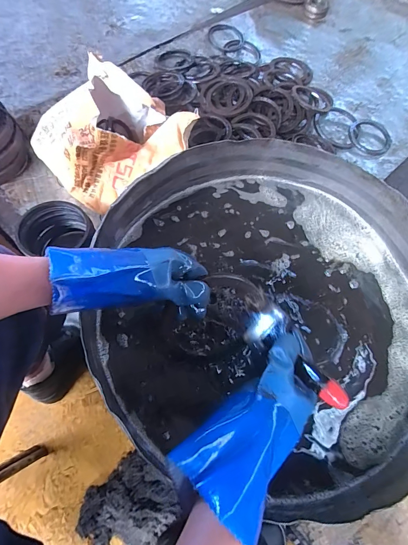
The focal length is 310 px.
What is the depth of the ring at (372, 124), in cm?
106.1
